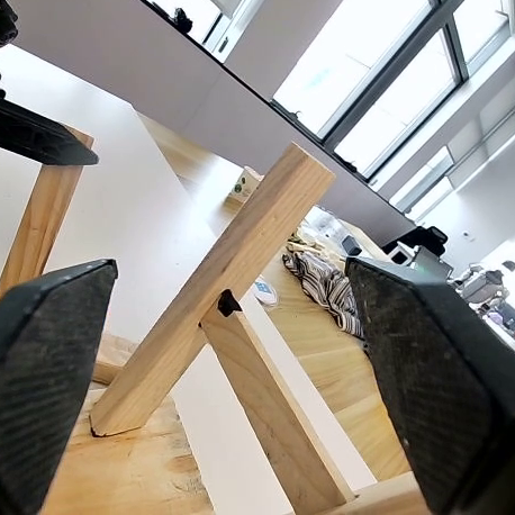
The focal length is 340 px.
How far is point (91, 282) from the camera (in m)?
0.086
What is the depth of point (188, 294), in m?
0.206
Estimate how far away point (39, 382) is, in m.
0.065
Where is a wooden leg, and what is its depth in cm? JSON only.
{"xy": [298, 180], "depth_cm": 19.0}
